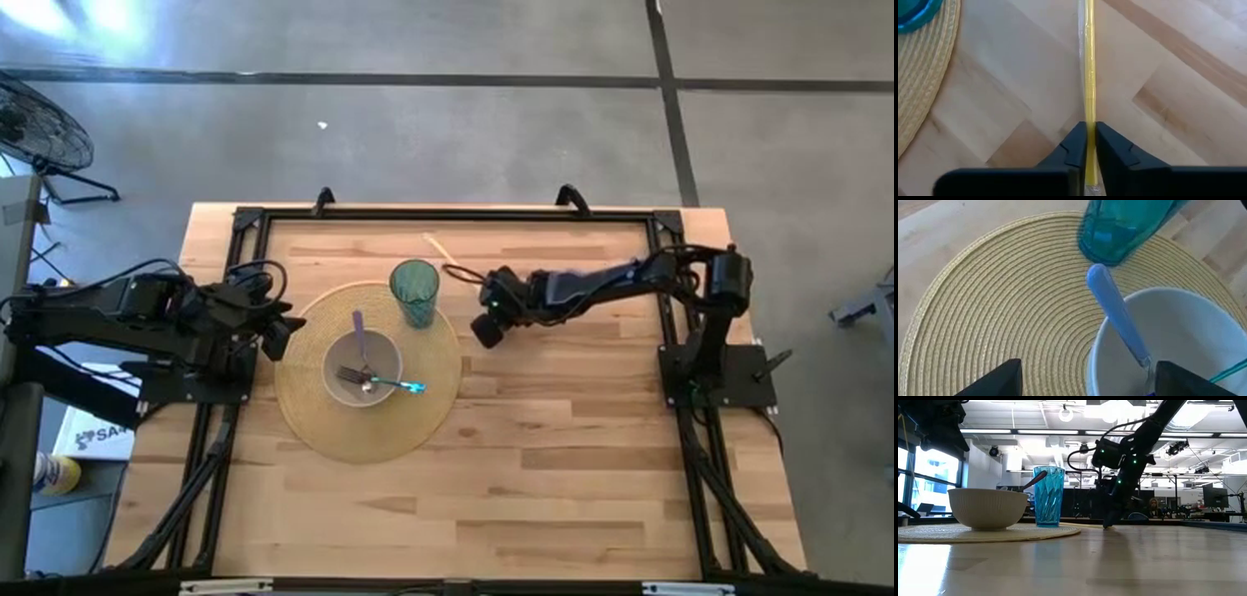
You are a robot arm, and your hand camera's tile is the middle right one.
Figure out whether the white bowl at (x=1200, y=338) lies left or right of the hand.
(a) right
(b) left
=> a
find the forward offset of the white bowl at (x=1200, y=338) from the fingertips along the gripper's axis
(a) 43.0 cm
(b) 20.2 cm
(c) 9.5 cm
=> b
